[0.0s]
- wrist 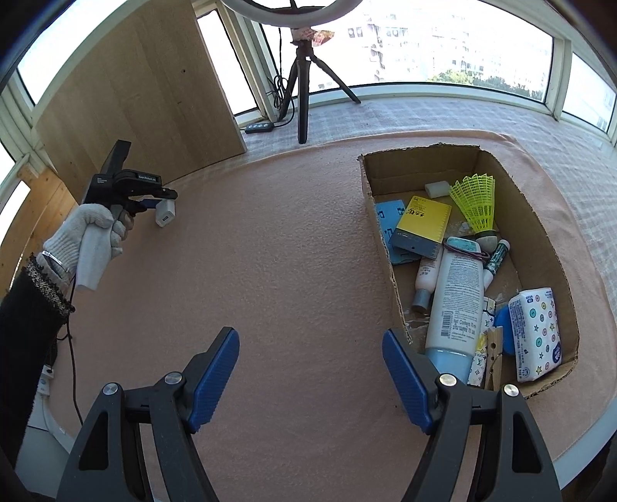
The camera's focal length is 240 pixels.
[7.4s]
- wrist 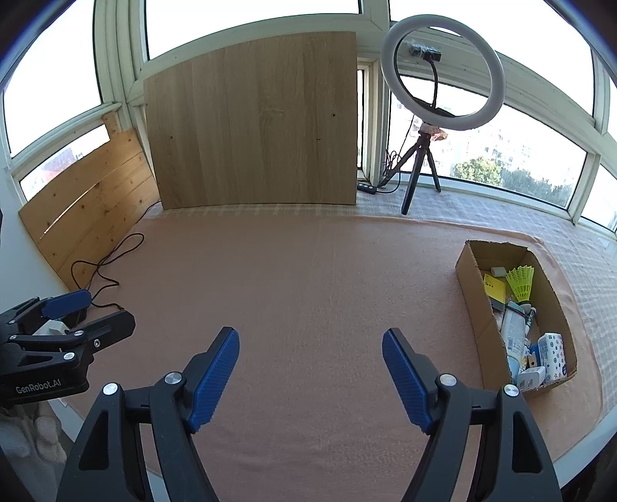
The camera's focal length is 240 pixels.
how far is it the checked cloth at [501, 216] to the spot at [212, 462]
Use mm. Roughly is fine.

~816mm

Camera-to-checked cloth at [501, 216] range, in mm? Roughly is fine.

~501mm

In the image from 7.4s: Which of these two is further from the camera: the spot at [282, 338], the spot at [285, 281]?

the spot at [285, 281]

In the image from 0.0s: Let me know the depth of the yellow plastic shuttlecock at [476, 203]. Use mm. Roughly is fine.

~198mm

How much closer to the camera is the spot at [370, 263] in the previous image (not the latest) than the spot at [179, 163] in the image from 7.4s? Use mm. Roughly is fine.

278mm

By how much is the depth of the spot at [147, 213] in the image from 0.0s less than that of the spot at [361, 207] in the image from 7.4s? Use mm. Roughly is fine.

121mm

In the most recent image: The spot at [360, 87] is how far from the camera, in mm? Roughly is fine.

~456mm

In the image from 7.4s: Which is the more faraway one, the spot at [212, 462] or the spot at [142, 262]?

the spot at [142, 262]

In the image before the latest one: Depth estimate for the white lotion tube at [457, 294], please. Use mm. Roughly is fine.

~171mm

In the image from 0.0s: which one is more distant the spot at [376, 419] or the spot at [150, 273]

the spot at [150, 273]

